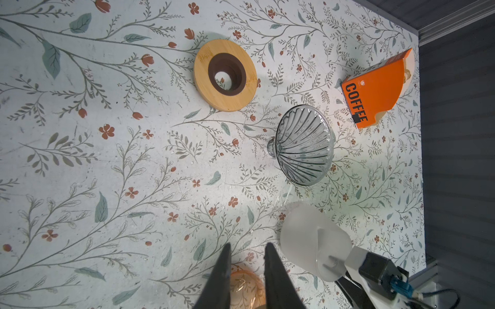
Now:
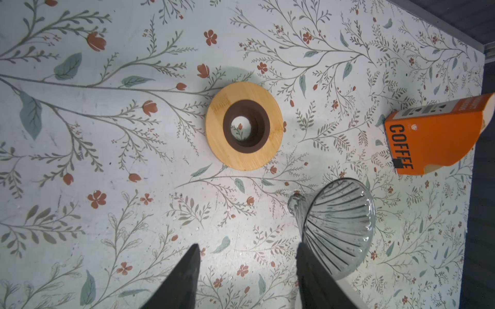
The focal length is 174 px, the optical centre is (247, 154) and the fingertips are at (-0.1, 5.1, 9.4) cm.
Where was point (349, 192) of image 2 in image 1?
[308, 117]
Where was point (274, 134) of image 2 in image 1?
[250, 82]
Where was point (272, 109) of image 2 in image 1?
[246, 62]
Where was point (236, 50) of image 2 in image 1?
[215, 19]
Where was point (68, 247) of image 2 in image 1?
[83, 171]
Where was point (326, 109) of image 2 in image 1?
[292, 71]
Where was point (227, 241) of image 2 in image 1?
[218, 175]
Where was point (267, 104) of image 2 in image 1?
[243, 58]
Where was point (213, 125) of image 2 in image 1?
[200, 72]
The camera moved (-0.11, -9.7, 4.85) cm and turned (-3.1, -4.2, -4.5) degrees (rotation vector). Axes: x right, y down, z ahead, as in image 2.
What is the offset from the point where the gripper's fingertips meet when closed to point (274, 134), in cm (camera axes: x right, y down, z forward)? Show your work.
Match in image 1: (250, 82)
Lens distortion: small, but non-square pixels can throw off triangulation
Estimated depth ~ 22.3 cm
Right of the camera = (x - centre x) * depth / focal length = (274 - 247) * 22.3 / 174 = 3.5 cm
Down from the camera = (y - centre y) * depth / focal length = (134 - 154) * 22.3 / 174 = -2.6 cm
Offset = (right, down, depth) - fingertips = (3.5, -2.6, 22.3) - (-0.1, 5.1, 9.4) = (3.6, -7.7, 12.9) cm
Between the fingers? no
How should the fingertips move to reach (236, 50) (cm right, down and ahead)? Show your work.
Match in image 1: (215, 19)
Lens distortion: small, but non-square pixels can throw off triangulation
Estimated depth ~ 22.6 cm
Right of the camera ~ -1.4 cm
Down from the camera ~ -12.7 cm
Offset = (right, down, depth) - fingertips = (-1.4, -12.7, 22.6) - (-0.1, 5.1, 9.4) = (-1.3, -17.8, 13.2) cm
Between the fingers? no
